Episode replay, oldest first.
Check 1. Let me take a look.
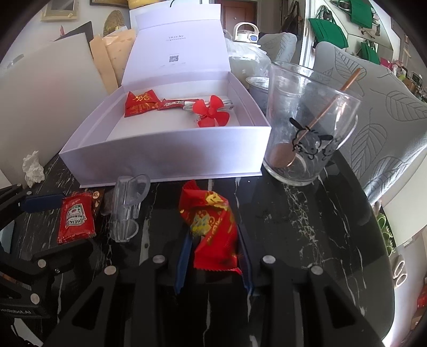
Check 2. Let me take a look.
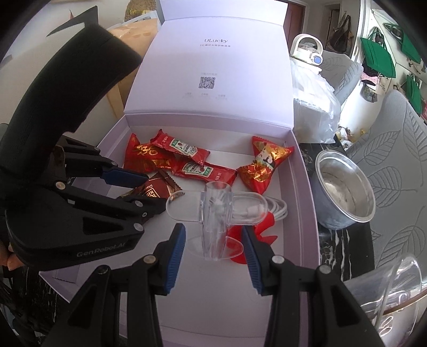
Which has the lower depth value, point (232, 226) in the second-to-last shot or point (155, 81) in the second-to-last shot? Point (232, 226) in the second-to-last shot
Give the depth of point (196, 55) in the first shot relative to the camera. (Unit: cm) 25.8 centimeters
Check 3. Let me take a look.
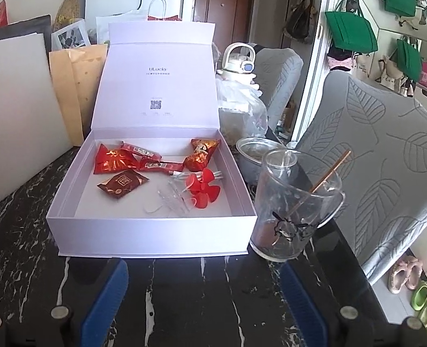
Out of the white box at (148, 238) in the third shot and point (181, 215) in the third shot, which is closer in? The white box at (148, 238) in the third shot
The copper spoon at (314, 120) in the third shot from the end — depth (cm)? 9.3 centimeters
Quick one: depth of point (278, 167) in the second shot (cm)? 19.9 centimeters
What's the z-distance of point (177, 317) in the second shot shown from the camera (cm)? 10.8 centimeters
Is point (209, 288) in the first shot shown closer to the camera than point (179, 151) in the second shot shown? Yes
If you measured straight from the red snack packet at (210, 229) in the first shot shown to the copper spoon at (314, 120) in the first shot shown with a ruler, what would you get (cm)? 10.2 centimeters
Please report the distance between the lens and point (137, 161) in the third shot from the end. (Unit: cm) 14.3 centimeters
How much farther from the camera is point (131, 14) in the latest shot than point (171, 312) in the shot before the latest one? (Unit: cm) 57.6 centimeters
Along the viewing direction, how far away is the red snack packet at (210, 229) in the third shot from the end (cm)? 9.0 centimeters
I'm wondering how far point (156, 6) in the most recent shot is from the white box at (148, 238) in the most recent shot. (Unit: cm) 110.4 centimeters
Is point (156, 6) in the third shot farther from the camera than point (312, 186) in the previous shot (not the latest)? Yes
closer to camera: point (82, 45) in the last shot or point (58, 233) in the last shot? Point (58, 233) in the last shot
